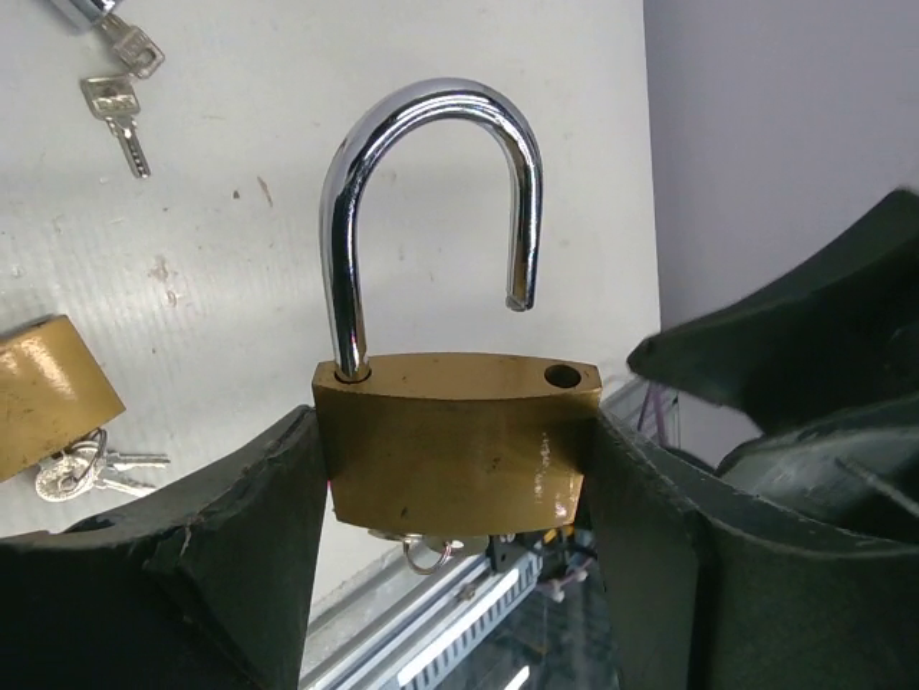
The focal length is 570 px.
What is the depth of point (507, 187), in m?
0.439
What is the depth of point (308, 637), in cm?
32.7
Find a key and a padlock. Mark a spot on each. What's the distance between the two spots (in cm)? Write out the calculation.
Key: at (112, 101), depth ≈ 23.1 cm
Padlock: at (59, 396), depth ≈ 21.2 cm
Gap in the image plane ≈ 12.1 cm
Depth gap = 23.1 - 21.2 = 1.9 cm
Total distance = √(gap in the image plane² + depth gap²) = √(12.1² + 1.9²) = 12.2 cm
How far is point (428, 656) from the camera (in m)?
0.406
